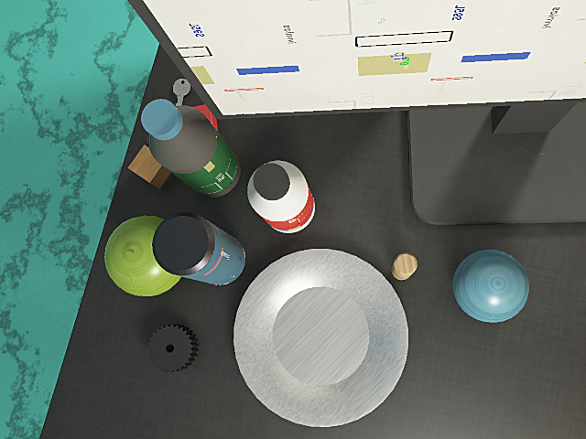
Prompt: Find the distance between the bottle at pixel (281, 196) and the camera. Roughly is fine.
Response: around 498 millimeters

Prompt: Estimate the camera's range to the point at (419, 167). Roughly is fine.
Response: around 591 millimeters

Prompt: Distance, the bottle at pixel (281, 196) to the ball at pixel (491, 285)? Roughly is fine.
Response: around 198 millimeters

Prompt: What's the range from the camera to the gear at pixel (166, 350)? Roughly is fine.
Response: around 579 millimeters

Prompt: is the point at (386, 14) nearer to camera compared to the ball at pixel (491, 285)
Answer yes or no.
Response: yes

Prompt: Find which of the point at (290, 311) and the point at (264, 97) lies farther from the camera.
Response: the point at (290, 311)

